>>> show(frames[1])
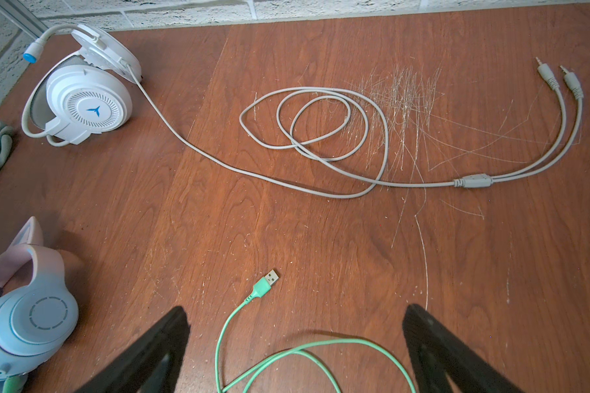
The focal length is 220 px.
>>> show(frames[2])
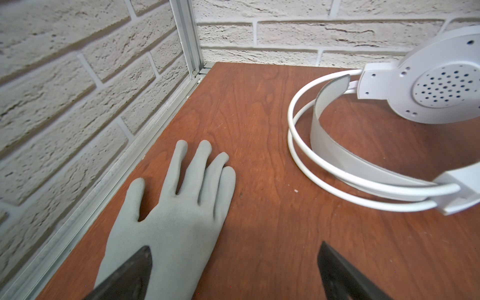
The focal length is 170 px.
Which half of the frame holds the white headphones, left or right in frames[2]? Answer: right
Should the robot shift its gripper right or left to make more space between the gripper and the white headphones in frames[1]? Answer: right
